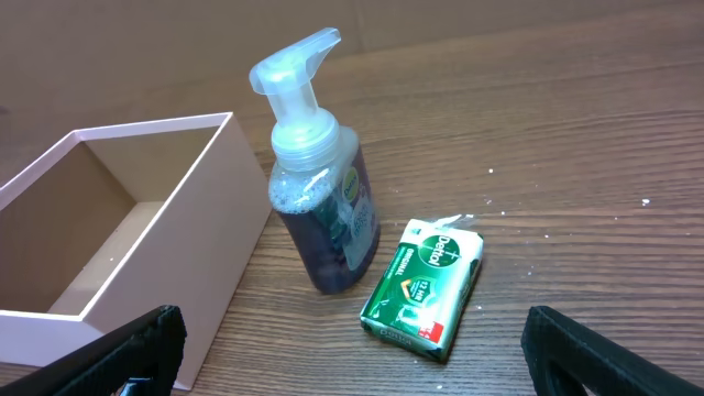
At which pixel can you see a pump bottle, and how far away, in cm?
(x=317, y=187), 21 cm
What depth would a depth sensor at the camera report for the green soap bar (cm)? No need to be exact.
23 cm
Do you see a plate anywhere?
no
